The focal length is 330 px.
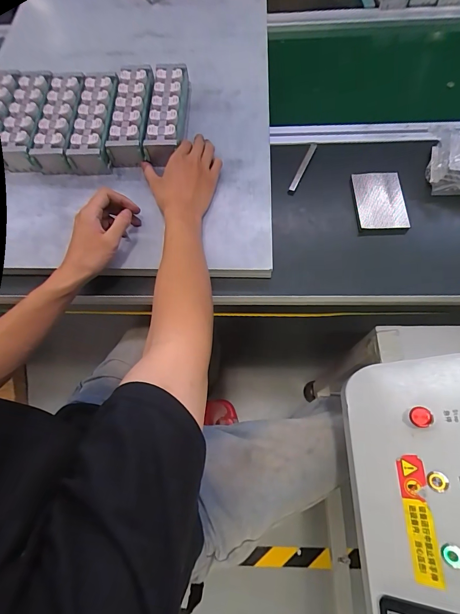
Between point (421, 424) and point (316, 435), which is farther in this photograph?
point (316, 435)

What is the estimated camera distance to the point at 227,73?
0.64m

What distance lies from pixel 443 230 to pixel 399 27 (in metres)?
0.56

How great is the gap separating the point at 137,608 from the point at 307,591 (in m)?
1.09

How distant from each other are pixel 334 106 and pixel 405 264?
759mm

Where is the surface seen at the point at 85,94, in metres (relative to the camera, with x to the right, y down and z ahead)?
(-0.246, -0.361, 0.562)

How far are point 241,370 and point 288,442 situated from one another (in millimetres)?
637

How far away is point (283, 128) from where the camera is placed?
1.966 feet

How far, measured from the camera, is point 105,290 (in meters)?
0.49

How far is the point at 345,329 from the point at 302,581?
2.444ft

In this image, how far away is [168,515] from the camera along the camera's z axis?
0.17 m

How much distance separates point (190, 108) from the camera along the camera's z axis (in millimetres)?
580

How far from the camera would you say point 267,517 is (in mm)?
512

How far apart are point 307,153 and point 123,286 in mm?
382

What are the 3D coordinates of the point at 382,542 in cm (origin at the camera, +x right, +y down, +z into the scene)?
(18.3, 28.2, 39.6)

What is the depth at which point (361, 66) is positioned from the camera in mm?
869

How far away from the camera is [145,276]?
1.616ft

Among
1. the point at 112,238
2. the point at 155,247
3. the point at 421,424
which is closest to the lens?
the point at 421,424

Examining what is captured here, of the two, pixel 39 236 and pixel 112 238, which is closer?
pixel 112 238

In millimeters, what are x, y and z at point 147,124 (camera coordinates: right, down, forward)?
(-133, -294, 533)

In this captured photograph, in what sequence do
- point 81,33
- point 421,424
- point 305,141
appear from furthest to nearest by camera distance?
1. point 81,33
2. point 305,141
3. point 421,424

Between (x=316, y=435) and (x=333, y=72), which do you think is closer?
(x=316, y=435)

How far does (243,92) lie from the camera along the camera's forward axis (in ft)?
1.94
